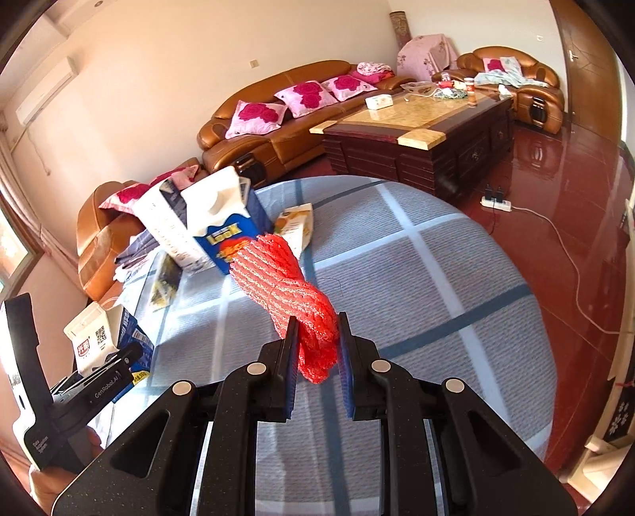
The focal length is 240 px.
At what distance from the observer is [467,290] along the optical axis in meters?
0.159

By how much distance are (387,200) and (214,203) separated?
18.8 cm

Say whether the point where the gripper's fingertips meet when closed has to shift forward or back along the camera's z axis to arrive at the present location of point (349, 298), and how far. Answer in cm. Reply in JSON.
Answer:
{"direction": "forward", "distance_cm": 7.5}

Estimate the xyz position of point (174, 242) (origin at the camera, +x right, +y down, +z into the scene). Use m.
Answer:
(-0.181, -0.024, 0.281)

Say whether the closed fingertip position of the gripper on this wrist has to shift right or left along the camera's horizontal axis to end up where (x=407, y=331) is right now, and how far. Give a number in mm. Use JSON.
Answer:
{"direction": "right", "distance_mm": 66}

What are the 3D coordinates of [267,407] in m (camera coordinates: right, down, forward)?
(-0.014, 0.043, 0.063)

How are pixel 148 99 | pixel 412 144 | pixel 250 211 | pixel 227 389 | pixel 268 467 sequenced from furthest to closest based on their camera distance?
pixel 148 99 → pixel 412 144 → pixel 250 211 → pixel 268 467 → pixel 227 389

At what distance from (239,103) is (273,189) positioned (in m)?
2.154

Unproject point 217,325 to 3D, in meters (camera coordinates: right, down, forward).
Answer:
(-0.101, 0.068, 0.238)

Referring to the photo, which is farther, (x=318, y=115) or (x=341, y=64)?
(x=341, y=64)

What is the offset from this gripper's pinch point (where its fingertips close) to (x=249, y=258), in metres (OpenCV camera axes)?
(-0.046, -0.038, 0.036)

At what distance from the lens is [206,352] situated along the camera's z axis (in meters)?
0.218

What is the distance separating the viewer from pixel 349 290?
0.684 feet

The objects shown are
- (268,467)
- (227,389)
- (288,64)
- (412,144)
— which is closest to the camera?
(227,389)

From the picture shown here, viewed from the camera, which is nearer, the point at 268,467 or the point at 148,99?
the point at 268,467

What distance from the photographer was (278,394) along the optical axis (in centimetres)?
6.7

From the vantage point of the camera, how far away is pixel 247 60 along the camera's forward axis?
1929 mm

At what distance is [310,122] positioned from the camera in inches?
68.48

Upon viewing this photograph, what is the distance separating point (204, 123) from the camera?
2.079 metres

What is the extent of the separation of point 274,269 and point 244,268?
0.087ft

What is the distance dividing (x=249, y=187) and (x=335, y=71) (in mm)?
2729

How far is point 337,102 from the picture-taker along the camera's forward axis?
1.968 m

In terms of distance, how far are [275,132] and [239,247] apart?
176.7cm

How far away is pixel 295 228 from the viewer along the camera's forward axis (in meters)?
0.270

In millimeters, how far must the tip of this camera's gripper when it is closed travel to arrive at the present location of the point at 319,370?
25

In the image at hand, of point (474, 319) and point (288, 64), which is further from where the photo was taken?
point (288, 64)

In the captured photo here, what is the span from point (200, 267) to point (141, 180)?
8.167 ft
